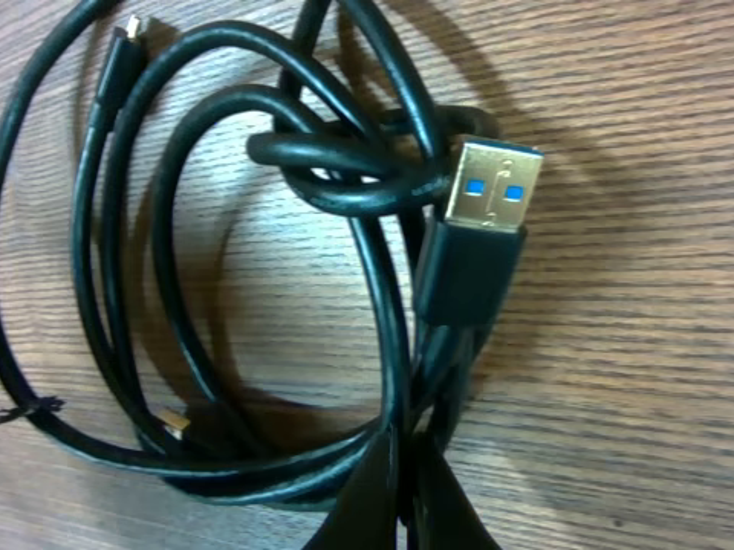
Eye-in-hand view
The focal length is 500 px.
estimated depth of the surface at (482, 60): 10.6cm.
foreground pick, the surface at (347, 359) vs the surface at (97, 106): The surface at (347, 359).
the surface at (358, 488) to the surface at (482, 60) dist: 8.9cm.
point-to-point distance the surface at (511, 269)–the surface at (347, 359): 6.4cm.
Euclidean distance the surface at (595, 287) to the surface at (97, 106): 14.7cm.
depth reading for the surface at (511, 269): 7.9cm.
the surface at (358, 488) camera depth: 7.0cm.
